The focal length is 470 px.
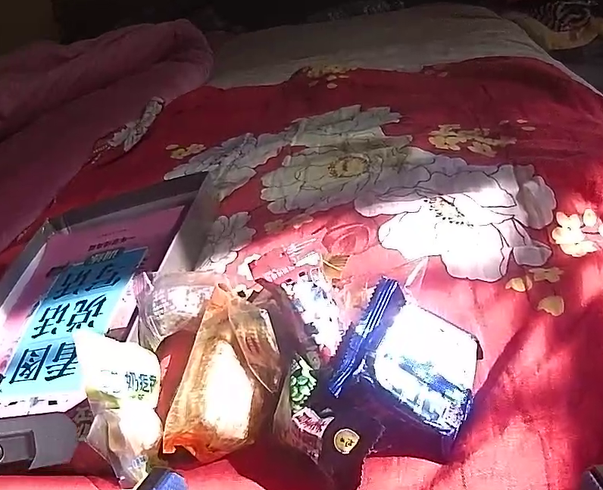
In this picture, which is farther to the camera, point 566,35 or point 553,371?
point 566,35

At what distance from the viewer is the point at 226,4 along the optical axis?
6.593ft

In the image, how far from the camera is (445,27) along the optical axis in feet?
3.677

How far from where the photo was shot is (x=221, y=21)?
2.046 metres

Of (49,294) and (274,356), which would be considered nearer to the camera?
(274,356)

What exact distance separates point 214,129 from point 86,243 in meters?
0.283

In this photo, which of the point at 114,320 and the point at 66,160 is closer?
the point at 114,320

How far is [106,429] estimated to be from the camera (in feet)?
0.733

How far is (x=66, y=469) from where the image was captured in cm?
23.8

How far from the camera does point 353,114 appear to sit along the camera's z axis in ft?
1.899

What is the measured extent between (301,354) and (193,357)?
66 millimetres

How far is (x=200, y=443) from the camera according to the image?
8.34 inches

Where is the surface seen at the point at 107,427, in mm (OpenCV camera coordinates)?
(-110, 93, 225)

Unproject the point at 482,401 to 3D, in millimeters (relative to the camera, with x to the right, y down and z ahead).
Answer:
(83, 72, 194)

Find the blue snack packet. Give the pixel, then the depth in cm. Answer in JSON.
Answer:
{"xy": [417, 370], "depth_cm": 19.4}

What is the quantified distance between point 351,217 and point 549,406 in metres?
0.199

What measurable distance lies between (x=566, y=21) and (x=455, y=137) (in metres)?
1.279

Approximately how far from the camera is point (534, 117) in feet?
1.506
